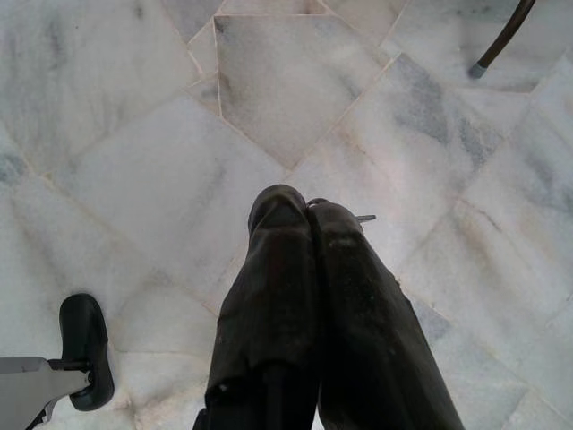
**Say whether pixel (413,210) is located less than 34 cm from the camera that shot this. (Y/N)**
N.

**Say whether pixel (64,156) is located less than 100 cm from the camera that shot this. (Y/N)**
Y.

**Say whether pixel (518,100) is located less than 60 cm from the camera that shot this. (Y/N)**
N.

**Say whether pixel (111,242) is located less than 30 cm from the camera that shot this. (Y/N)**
N.

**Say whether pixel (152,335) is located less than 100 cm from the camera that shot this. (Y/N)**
Y.

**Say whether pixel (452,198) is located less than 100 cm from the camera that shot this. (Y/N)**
Y.

